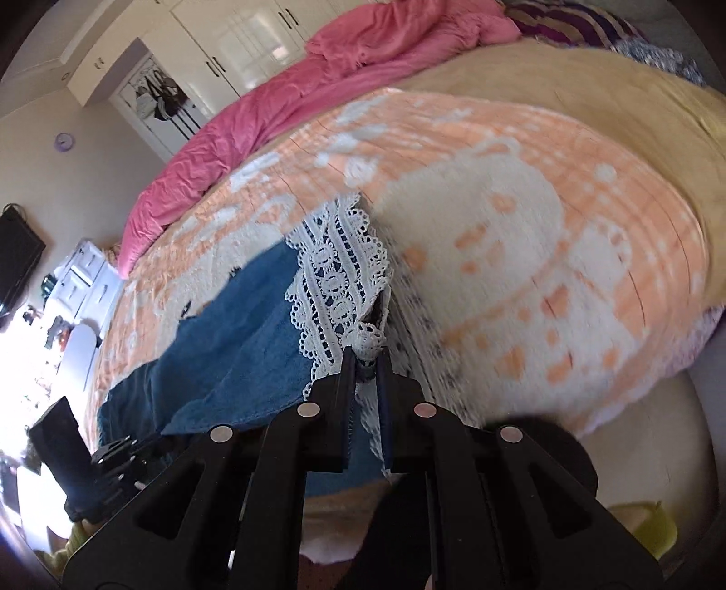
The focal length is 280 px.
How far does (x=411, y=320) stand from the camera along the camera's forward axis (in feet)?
0.587

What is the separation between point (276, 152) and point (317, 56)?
19.41 inches

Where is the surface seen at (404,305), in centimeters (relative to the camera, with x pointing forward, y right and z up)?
(18.7, 2.8, -1.0)

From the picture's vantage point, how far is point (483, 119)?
293 millimetres

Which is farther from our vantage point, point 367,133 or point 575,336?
point 367,133

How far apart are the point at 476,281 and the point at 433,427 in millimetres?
127

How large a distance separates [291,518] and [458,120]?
0.416 m

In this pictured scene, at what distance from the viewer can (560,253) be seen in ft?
0.504

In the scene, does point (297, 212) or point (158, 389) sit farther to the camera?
point (297, 212)

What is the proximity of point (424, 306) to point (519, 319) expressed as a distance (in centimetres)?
6.4

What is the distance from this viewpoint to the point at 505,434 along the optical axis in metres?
0.065

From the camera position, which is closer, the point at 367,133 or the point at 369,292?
the point at 369,292

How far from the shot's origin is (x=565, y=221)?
0.162 metres

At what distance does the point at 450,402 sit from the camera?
0.493ft

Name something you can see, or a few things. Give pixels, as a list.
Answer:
- bed (590, 119)

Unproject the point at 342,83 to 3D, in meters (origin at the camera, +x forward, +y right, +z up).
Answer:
(0.632, -0.057, 0.583)

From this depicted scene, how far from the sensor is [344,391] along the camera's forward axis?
0.092 metres

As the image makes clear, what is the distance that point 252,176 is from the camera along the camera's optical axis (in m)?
0.569
